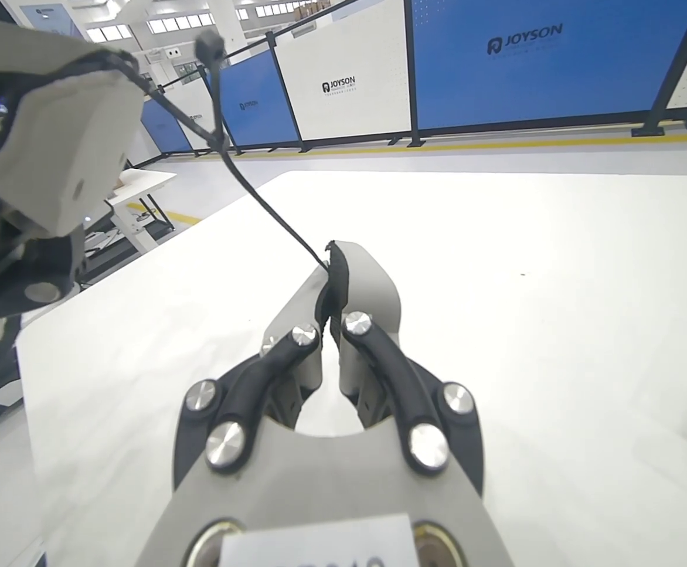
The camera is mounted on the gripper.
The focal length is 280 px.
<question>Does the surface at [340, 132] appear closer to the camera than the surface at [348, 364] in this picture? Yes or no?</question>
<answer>no</answer>
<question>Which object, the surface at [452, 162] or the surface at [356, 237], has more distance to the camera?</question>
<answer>the surface at [452, 162]</answer>
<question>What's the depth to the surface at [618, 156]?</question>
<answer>139 centimetres</answer>
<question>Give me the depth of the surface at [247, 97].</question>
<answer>293 centimetres</answer>
